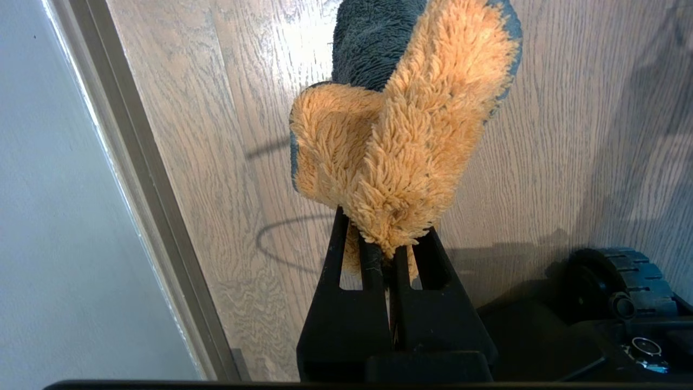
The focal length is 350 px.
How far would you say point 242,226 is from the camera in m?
0.554

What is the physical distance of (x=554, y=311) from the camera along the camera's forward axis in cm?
59.8

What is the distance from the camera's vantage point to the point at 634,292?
422 millimetres

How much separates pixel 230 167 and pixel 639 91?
0.558 meters

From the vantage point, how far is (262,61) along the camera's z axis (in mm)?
451

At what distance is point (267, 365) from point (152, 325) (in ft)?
0.883

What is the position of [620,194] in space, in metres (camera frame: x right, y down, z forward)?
(0.404, -0.007, 0.520)

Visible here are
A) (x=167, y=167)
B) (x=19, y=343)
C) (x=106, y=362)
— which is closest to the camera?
(x=19, y=343)

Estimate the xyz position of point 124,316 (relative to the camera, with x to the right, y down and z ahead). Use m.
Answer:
(-0.281, 0.148, 0.447)

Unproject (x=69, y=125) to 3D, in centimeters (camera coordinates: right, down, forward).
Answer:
(-29.7, -7.9, 37.8)

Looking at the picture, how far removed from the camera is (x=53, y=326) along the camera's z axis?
357mm

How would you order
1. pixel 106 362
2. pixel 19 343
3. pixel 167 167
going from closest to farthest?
1. pixel 19 343
2. pixel 106 362
3. pixel 167 167

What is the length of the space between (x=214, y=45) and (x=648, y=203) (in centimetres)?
65.1

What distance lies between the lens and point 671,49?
1.435ft

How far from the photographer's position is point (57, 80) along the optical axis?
0.366m

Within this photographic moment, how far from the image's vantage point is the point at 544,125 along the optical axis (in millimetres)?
480

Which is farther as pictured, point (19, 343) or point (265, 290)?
point (265, 290)

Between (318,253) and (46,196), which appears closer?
(46,196)

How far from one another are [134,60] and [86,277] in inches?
10.62

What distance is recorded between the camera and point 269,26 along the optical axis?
1.424 ft

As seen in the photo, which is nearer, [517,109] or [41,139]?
[41,139]

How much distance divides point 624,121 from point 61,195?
0.687 metres

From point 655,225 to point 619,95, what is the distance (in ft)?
0.743
